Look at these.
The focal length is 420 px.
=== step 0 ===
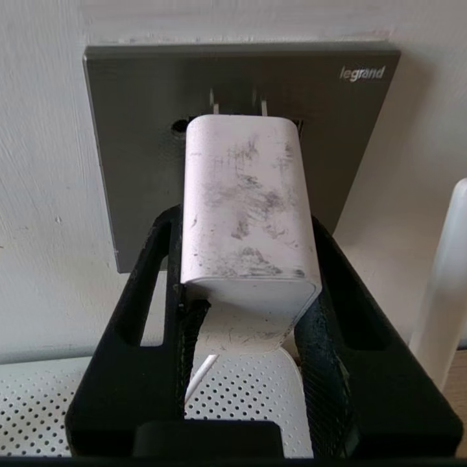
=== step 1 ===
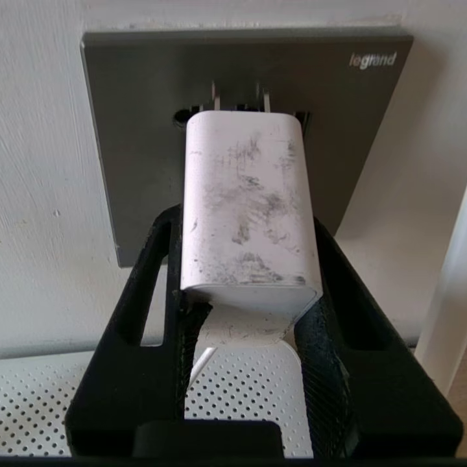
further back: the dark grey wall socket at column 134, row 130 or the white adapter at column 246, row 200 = The dark grey wall socket.
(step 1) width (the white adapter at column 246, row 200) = 0.031 meters.
